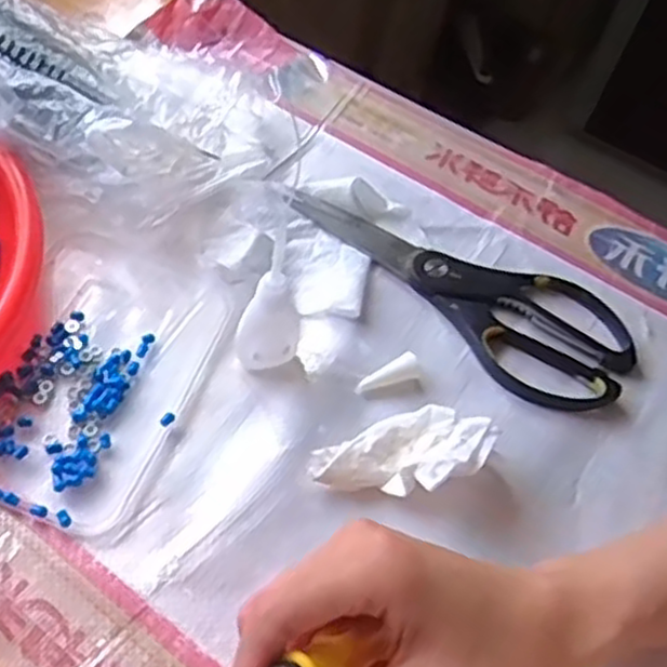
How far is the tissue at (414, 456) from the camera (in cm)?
38.4
